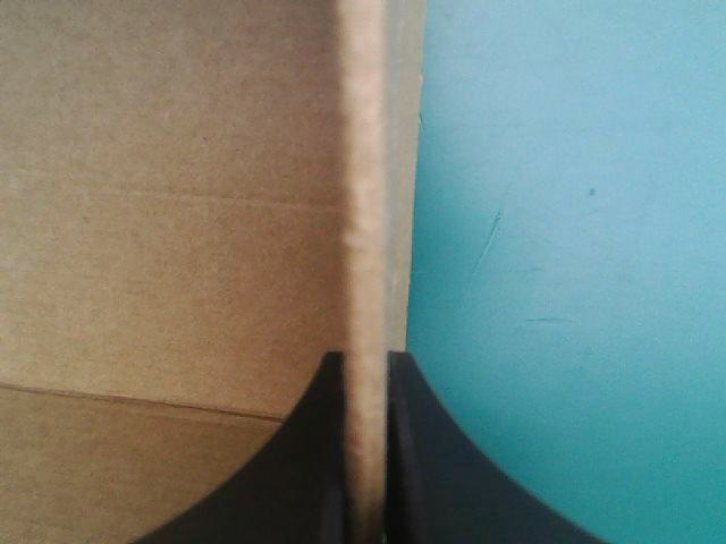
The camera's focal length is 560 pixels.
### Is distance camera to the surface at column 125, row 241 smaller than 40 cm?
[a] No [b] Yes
b

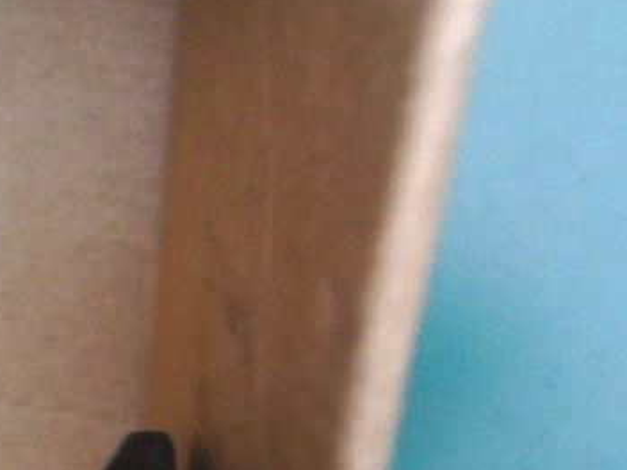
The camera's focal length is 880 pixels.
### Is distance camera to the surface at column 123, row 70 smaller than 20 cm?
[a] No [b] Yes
b

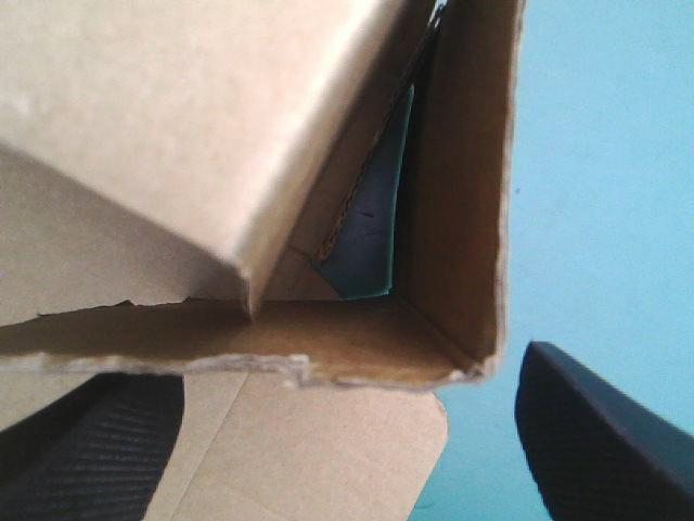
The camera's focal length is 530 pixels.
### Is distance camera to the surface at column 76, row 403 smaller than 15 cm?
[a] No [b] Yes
b

